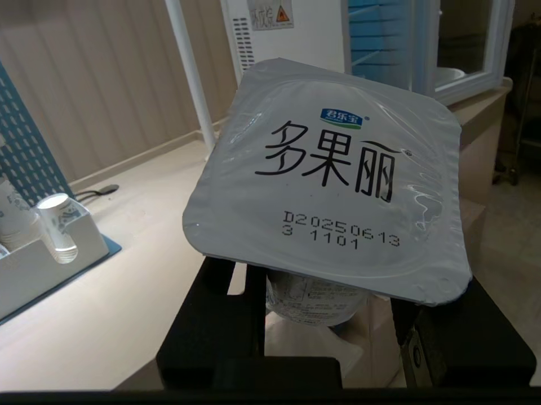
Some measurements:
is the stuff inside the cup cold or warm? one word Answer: Unknown
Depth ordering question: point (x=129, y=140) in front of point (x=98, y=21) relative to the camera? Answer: nope
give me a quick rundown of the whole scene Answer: A black gripper is holding a sealed cup with a white foil lid that has Chinese text and a printed code on it. Behind it is a pale counter with a light-coloured holder on the left, and a white appliance-like unit with a warning label at the top. The wall behind has beige vertical panels.
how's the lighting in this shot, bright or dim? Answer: A bit dim overall
